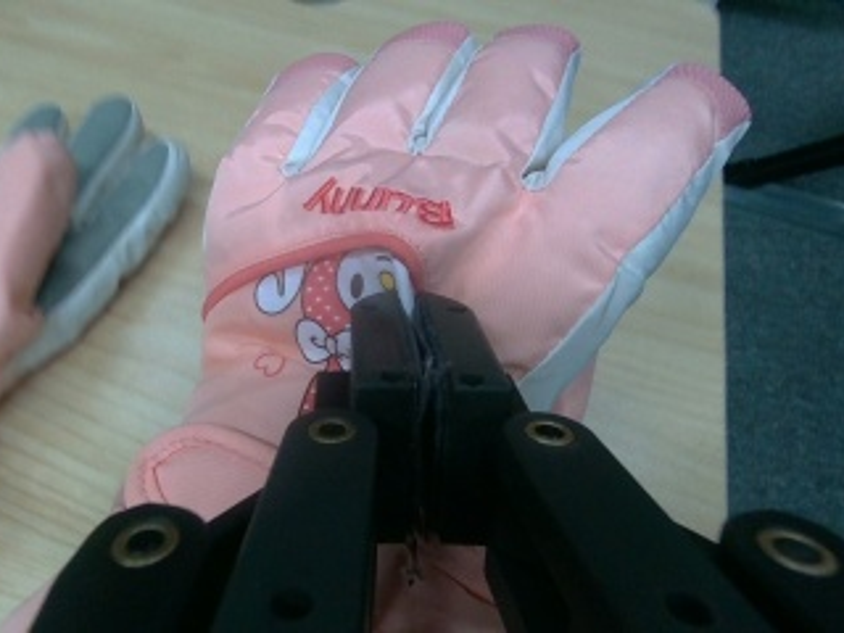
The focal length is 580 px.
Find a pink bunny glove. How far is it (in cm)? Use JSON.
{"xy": [407, 180], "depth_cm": 13.6}
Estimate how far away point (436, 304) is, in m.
0.103
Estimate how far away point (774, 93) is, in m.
1.288
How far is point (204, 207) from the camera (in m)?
0.263
